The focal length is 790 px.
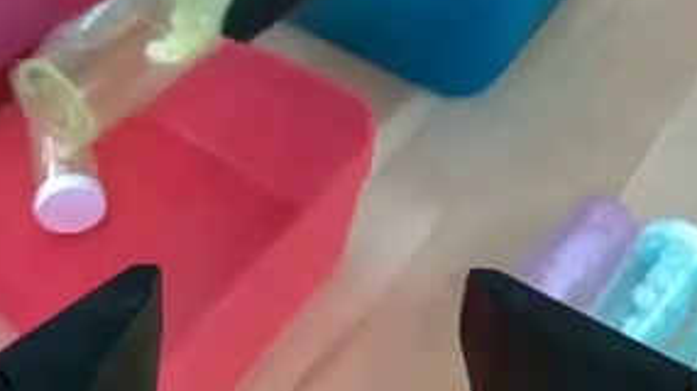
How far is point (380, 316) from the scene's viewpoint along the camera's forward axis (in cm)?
29.1

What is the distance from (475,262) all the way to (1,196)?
0.631 feet

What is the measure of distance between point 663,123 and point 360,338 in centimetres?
16.4

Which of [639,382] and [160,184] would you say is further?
[160,184]

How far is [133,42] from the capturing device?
0.569 feet

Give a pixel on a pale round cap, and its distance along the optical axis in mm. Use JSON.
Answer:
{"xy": [69, 199], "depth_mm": 290}

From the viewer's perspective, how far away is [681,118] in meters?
0.352

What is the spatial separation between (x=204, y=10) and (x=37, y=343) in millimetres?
124

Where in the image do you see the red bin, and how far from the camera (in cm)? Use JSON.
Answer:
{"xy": [187, 213], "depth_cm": 31.5}

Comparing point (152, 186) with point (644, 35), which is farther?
point (644, 35)

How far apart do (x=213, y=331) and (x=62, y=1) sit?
0.185m

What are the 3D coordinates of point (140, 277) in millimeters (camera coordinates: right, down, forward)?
(-27, 10, 99)

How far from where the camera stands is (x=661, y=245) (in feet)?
0.936

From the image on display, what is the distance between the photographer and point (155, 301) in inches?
3.83

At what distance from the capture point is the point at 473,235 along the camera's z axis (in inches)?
12.32

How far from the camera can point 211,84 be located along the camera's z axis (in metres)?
0.306

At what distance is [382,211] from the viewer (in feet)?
1.046

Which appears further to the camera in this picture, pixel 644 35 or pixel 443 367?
pixel 644 35

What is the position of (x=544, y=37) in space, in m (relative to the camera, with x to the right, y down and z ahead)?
(0.089, -0.074, 0.381)
